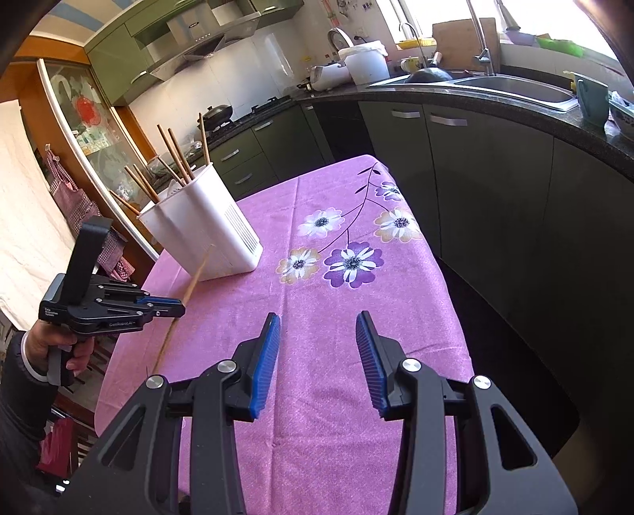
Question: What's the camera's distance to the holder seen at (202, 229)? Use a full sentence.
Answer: The range from the camera to the holder seen at (202, 229) is 29.4 cm.

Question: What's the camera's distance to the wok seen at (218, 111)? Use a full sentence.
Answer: The range from the camera to the wok seen at (218, 111) is 152.1 cm.

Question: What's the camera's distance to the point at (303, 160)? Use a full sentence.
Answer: The range from the camera to the point at (303, 160) is 182.2 cm.

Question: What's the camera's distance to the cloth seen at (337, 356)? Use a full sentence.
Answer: The range from the camera to the cloth seen at (337, 356) is 21.1 cm.

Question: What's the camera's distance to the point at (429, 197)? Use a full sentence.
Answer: The range from the camera to the point at (429, 197) is 81.5 cm.

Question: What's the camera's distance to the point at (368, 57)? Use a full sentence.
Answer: The range from the camera to the point at (368, 57) is 85.8 cm.

